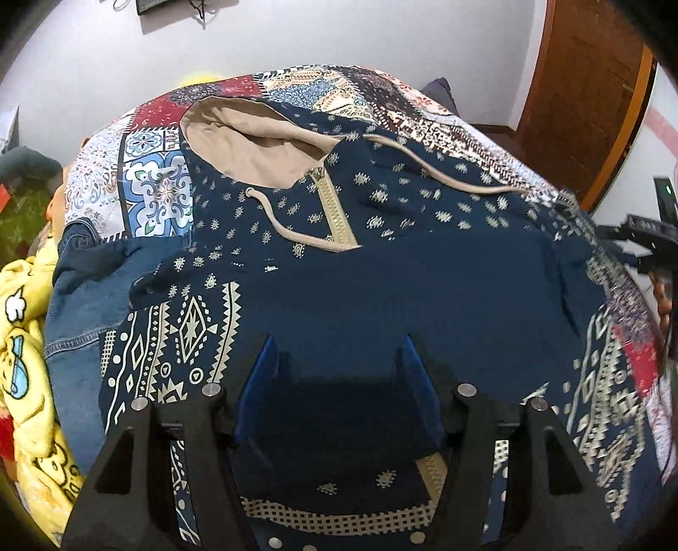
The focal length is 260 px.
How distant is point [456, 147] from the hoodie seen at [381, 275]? Roughly 0.321 meters.
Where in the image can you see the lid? I can't find the lid in this picture.
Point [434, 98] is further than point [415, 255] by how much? Point [434, 98] sits 0.872 meters further back.
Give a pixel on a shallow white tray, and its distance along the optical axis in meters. I can't see the shallow white tray here.
